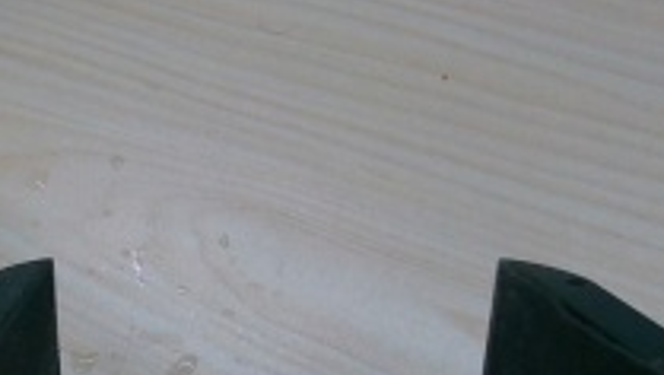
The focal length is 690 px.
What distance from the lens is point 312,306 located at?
170 millimetres

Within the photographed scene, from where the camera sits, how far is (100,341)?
15.6 cm

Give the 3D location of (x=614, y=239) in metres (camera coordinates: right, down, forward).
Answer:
(0.073, 0.015, 0.197)

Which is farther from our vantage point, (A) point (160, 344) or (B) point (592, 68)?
(B) point (592, 68)

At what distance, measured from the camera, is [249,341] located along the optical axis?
0.162 meters

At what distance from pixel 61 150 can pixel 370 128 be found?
91mm

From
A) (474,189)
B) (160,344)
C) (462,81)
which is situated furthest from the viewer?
(462,81)

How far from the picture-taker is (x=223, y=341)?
161mm

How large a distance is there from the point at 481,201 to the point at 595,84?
0.216 ft

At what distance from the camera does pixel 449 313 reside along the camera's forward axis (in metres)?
0.174

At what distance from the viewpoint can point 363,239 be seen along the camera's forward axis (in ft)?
0.610

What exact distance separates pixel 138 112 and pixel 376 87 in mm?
75

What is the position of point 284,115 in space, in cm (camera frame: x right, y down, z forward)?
(-1.5, -2.1, 21.3)

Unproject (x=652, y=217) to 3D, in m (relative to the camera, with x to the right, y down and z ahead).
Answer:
(0.085, 0.009, 0.203)

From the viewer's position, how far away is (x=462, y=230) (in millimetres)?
192

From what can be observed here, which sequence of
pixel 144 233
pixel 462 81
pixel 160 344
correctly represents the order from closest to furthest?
1. pixel 160 344
2. pixel 144 233
3. pixel 462 81

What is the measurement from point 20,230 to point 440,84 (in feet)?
0.443

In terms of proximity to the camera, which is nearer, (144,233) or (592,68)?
(144,233)

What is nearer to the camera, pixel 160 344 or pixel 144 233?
pixel 160 344

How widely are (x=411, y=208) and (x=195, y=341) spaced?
0.233ft

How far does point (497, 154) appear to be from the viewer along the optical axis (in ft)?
0.696

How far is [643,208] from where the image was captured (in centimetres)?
20.5
